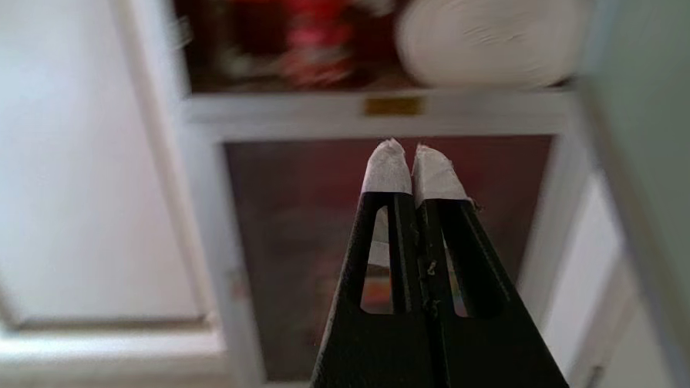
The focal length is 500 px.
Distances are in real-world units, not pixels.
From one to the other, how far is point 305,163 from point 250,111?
12.4 cm

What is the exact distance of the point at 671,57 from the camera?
476mm

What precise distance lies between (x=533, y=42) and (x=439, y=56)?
5.67 inches

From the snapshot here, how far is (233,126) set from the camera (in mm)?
795

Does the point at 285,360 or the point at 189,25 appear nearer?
the point at 189,25

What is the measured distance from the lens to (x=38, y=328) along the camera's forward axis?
139.9 centimetres

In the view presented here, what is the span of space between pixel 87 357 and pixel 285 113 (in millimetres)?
1071

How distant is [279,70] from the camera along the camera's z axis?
32.08 inches

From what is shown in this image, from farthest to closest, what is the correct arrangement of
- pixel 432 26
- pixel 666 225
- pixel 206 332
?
pixel 206 332
pixel 432 26
pixel 666 225

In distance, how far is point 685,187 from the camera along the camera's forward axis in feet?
1.412

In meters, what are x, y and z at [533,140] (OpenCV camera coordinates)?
(0.309, -0.087, 0.803)

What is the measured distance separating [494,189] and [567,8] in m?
0.312

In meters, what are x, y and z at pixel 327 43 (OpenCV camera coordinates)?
(-0.026, -0.229, 0.764)

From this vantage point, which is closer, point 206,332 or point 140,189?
point 140,189

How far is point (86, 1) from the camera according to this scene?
35.09 inches

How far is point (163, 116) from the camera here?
3.358 feet

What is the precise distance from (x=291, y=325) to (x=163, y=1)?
0.691 meters

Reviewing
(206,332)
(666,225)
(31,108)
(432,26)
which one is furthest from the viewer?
(206,332)

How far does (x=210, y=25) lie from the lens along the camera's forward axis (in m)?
0.774

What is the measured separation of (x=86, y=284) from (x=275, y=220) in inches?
27.13

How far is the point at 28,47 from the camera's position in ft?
3.094

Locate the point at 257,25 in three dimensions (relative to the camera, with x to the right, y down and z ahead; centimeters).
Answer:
(-14.0, -27.0, 80.7)
